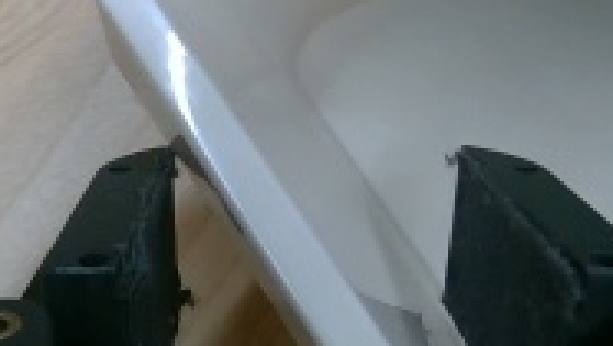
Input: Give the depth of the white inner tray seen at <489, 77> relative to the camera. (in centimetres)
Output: 17.0
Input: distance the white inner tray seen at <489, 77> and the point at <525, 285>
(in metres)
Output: 0.092
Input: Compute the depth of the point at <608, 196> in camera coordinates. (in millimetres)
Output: 161
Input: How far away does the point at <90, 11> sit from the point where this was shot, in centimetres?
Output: 15.5
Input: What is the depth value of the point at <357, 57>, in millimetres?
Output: 167
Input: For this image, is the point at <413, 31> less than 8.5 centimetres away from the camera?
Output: No
